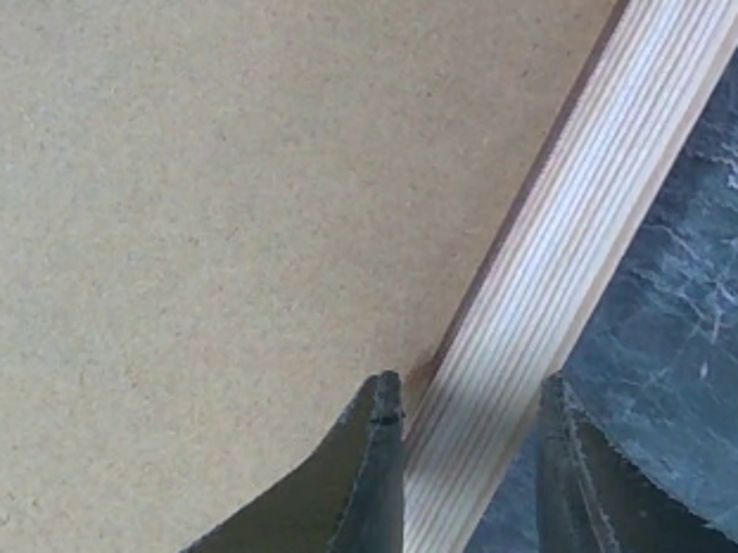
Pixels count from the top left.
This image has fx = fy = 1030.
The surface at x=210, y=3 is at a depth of 6 inches.
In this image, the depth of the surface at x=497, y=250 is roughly 6 inches.
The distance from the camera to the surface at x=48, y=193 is 6 inches.
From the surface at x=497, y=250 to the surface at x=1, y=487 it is 4 inches.
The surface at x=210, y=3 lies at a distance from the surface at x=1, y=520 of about 4 inches.
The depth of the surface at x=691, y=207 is 6 inches.
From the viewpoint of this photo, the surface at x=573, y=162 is 6 inches away.
